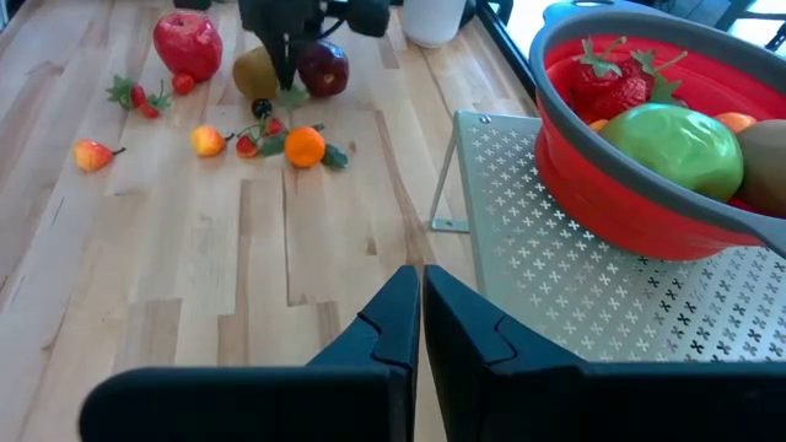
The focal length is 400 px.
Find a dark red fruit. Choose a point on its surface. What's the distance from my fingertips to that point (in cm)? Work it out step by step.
Where the fingertips would meet: pixel (428, 288), depth ≈ 10.9 cm
Dark red fruit: pixel (323, 63), depth ≈ 48.7 cm
Forward = object depth - fingertip depth = 48.7 - 10.9 = 37.8 cm
Right of the fingertips ≈ -9.1 cm
Down from the fingertips ≈ -21.1 cm
Straight-line distance = √(forward² + right² + down²) = √(37.8² + (-9.1)² + (-21.1)²) = 44.2 cm
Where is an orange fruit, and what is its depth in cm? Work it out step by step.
Location: (303, 143)
Edge pixels: (285, 146), (324, 146)
Size in the image = 324 - 285 = 39 px
Actual size ≈ 4.2 cm
Distance = focal length · actual size / size in the image = 400 · 4.2 / 39 = 43.1 cm
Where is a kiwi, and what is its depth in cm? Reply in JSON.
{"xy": [254, 79], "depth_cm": 48.0}
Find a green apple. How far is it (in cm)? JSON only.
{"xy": [678, 141], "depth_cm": 20.7}
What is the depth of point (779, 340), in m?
0.216
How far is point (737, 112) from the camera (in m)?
0.279
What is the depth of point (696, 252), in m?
0.218
